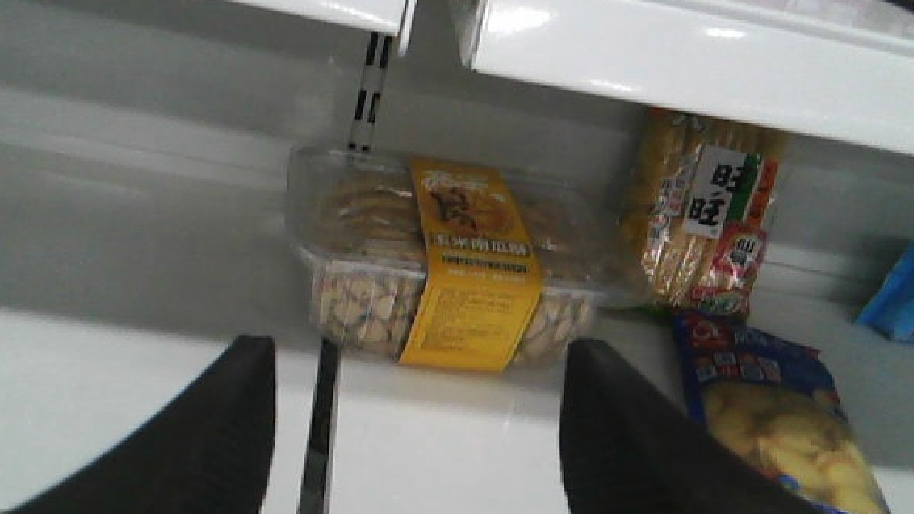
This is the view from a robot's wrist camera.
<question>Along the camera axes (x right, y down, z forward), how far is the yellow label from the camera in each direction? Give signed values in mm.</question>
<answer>[34, 53, 462]</answer>
